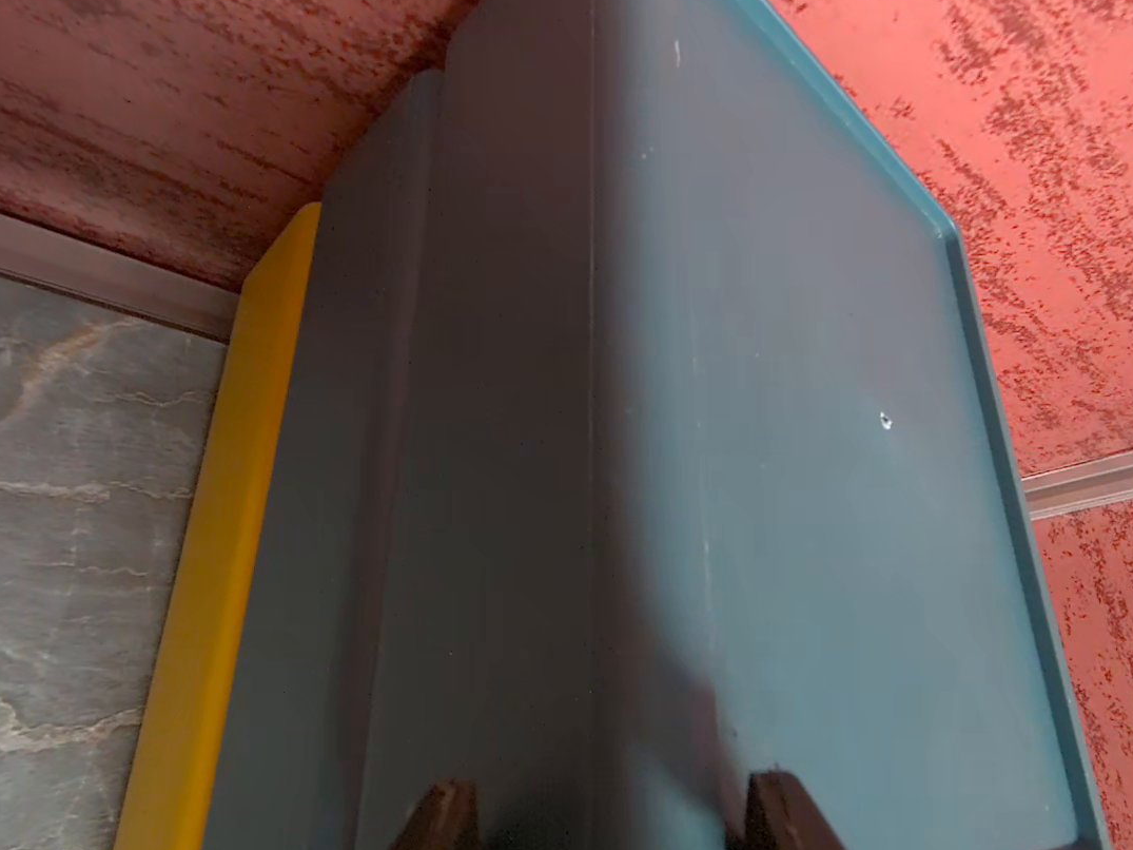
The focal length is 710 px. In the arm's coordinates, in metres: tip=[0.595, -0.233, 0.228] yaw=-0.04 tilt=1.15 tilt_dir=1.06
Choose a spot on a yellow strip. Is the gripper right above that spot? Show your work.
Yellow strip: at (160, 833)
Going straight down, the gripper lands at: (614, 811)
Gap right in the picture ≈ -0.008 m
Gap up in the picture ≈ -0.005 m
Picture right, in the arm's axes = (cos(yaw), sin(yaw)) = (cos(-0.04), sin(-0.04)) = (0.999, -0.040)
Picture up, in the arm's axes = (-sin(yaw), cos(yaw)) = (0.040, 0.999)
Move = gap right × picture right + gap up × picture up = -0.008 × (0.999, -0.040) + (-0.005) × (0.040, 0.999) = (-0.008, -0.005) m
Target = tip + move = (0.595, -0.233) + (-0.008, -0.005) = (0.587, -0.238) m
Distance to move = √((-0.008)² + (-0.005)²) = 0.009 m
Lined up (within 0.02 m)? 0.009 < 0.02, so yes
